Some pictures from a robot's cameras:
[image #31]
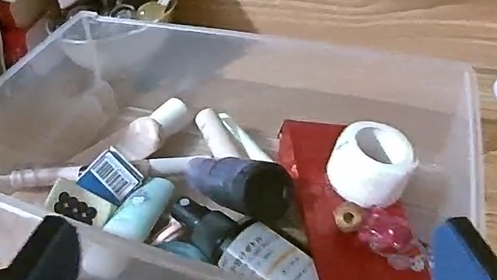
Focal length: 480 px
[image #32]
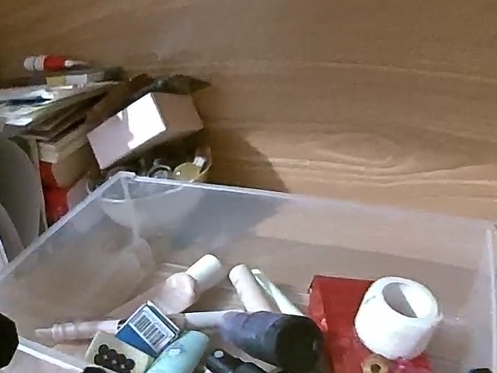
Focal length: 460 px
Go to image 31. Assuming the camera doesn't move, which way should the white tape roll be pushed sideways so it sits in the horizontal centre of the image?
left
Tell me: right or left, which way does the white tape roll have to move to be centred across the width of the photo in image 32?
left
